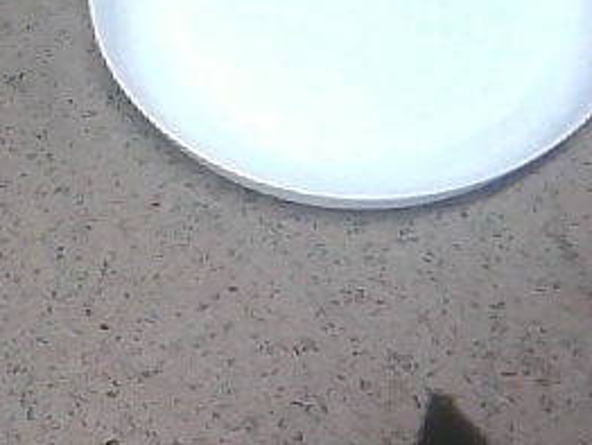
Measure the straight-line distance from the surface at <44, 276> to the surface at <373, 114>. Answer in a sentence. A string stretched from the surface at <44, 276> to the surface at <373, 114> would measure 4.8 inches.
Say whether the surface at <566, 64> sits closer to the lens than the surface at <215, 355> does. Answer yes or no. No.
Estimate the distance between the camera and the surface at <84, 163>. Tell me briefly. The surface at <84, 163> sits 14.3 inches from the camera.
